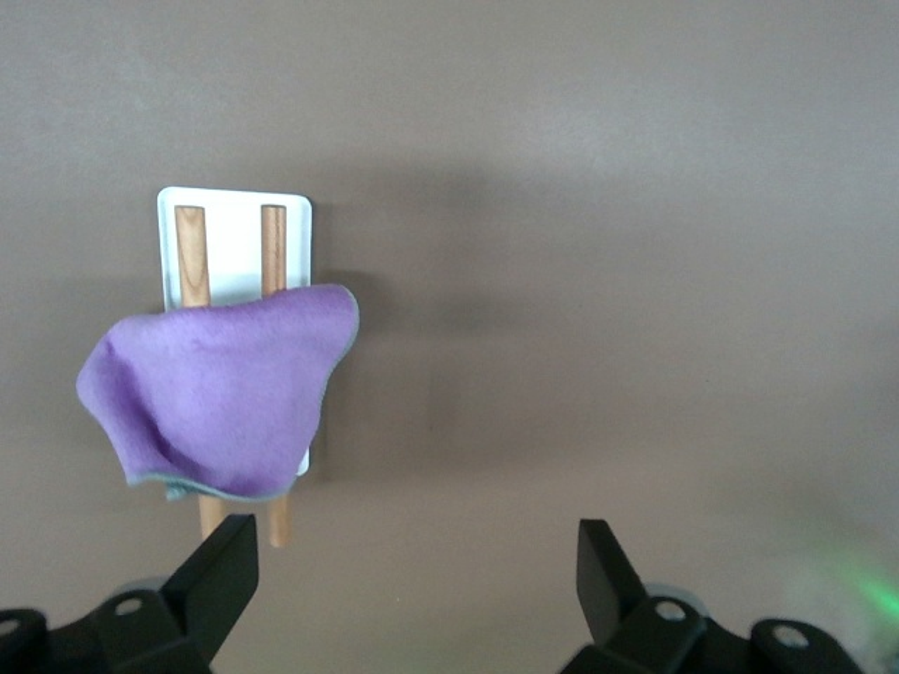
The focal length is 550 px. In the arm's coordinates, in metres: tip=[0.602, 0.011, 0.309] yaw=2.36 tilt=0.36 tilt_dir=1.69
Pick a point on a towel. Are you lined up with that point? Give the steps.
Towel: at (204, 396)
Going straight down, the gripper lands at: (345, 340)
Offset right in the image ≈ -0.085 m
Offset up in the image ≈ -0.011 m
Image right, in the arm's axes = (cos(yaw), sin(yaw)) = (cos(2.36), sin(2.36)) = (-0.710, 0.704)
Image up, in the arm's axes = (-sin(yaw), cos(yaw)) = (-0.704, -0.710)
Move = offset right * image right + offset up * image up = -0.085 * (-0.710, 0.704) + (-0.011) * (-0.704, -0.710) = (0.068, -0.052) m
New position = tip + move = (0.602, 0.011) + (0.068, -0.052) = (0.670, -0.041) m
Length of the move = sqrt(0.068^2 + (-0.052)^2) = 0.086 m
Lined up (within 0.02 m)? 0.086 >= 0.02, so no
